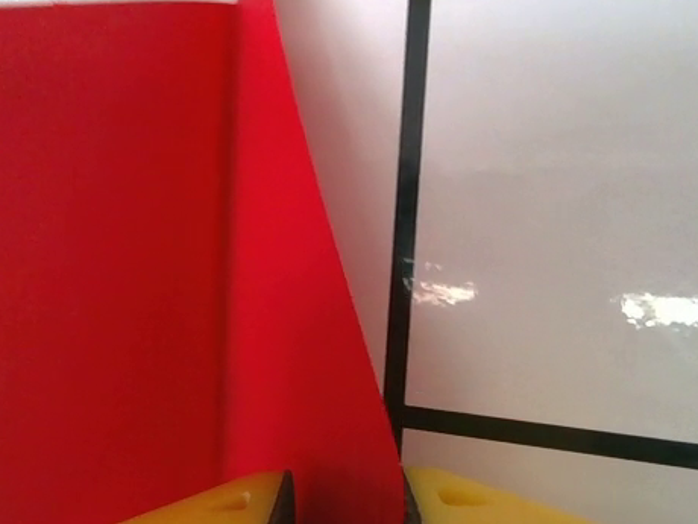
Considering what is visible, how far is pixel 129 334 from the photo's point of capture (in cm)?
10.0

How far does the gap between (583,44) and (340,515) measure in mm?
81

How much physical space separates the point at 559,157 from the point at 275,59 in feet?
0.16

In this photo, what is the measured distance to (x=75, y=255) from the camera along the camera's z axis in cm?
9.4

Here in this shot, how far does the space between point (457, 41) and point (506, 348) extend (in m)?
0.05

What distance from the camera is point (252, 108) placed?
101 mm

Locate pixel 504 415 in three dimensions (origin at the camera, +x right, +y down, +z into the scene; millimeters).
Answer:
(26, 25, 99)

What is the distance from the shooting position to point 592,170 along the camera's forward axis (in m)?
0.10

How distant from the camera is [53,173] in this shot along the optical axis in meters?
0.09

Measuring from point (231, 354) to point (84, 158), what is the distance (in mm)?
41

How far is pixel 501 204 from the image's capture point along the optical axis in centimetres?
9.9

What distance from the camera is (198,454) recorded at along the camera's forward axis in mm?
107

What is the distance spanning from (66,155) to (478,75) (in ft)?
0.22

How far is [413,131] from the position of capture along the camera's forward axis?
0.338 feet

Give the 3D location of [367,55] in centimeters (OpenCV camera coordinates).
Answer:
(0.3, -3.6, 10.5)

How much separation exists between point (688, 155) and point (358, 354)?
58mm

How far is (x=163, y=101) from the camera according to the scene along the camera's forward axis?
0.10 metres

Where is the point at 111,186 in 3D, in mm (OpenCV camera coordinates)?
(-39, -12, 96)
